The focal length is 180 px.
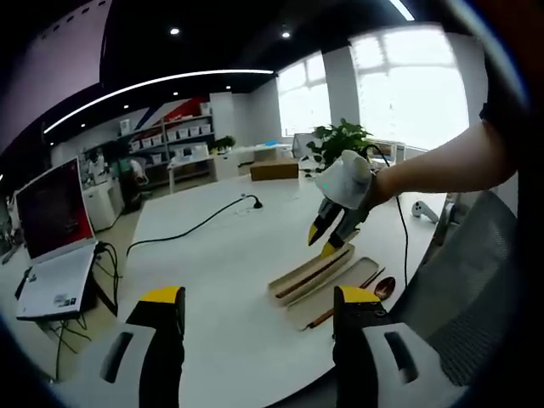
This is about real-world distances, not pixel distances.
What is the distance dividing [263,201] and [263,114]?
5.20 metres

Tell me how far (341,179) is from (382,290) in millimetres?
245

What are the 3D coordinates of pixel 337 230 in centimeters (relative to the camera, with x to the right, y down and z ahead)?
(12.6, 4.3, 29.7)

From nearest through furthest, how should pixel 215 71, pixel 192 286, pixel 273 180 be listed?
pixel 192 286
pixel 273 180
pixel 215 71

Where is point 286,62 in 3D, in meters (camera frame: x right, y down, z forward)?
(0.521, -3.587, 3.411)

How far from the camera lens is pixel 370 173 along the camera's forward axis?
207mm

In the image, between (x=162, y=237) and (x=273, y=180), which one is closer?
(x=162, y=237)

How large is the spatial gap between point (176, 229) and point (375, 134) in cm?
292.1

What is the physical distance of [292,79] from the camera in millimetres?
3593

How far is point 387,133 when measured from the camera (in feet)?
6.87

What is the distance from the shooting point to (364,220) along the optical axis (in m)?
0.27

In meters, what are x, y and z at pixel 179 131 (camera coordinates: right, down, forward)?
(-2.655, -2.334, 4.810)

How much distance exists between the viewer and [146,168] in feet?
15.36

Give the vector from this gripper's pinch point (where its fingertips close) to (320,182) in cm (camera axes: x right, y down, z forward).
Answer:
(8.3, -8.6, 13.0)

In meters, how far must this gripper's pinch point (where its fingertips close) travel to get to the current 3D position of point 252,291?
0.26

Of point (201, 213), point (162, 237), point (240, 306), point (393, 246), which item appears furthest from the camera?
point (201, 213)

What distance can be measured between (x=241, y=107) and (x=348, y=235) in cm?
638.1

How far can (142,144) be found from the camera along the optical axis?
4.50 metres

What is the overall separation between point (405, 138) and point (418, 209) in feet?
7.07

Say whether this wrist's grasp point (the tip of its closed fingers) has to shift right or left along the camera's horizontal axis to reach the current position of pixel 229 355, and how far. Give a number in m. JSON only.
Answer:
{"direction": "left", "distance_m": 0.056}

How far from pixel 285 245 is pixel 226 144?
328.6cm

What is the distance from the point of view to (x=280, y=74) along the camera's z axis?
12.846ft

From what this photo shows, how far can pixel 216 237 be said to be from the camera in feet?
1.83

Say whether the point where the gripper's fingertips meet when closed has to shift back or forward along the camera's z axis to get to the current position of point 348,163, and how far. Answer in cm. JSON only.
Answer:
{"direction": "forward", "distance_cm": 8.6}

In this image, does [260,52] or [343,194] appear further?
[260,52]

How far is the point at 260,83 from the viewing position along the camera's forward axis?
4.75 m

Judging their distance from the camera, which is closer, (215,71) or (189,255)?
(189,255)
